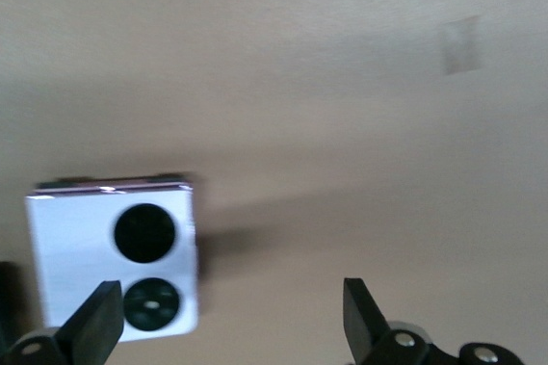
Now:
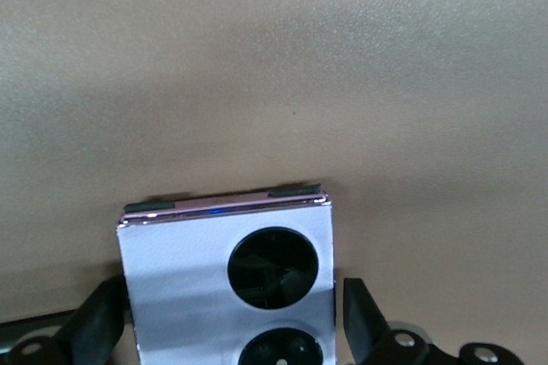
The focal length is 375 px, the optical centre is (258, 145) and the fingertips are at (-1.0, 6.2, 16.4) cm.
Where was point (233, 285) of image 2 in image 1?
[115, 244]
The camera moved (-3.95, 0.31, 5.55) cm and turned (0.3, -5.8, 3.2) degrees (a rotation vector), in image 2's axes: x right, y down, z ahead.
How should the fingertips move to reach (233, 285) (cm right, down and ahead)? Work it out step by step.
Match in image 1: (115, 244)
Lens distortion: small
Without the rotation = (115, 244) rotated by (-0.3, 5.8, -3.2) degrees = (162, 249)
Disparity in x = 162 - 233 = -71 px
Pixels from centre = 162 - 258 = -96 px
Depth = (focal length * move right - pixels from centre * move ahead) / disparity = (375 * (-3.95) - (-96) * 5.55) / (-71) = (-1481.25 - (-532.8)) / (-71) = -948.45 / (-71) = 13.4 cm
Right of the camera = (x - centre x) * depth / focal length = (233 - 258) * 13.4 / 375 = -0.9 cm
Down from the camera = (y - centre y) * depth / focal length = (285 - 145) * 13.4 / 375 = 5.0 cm
From the fingertips = (right, down, depth) - fingertips = (-0.9, 5.0, 13.4) - (-1.0, 6.2, 16.4) = (0.1, -1.2, -3.0) cm
Is that point where the fingertips would close? maybe
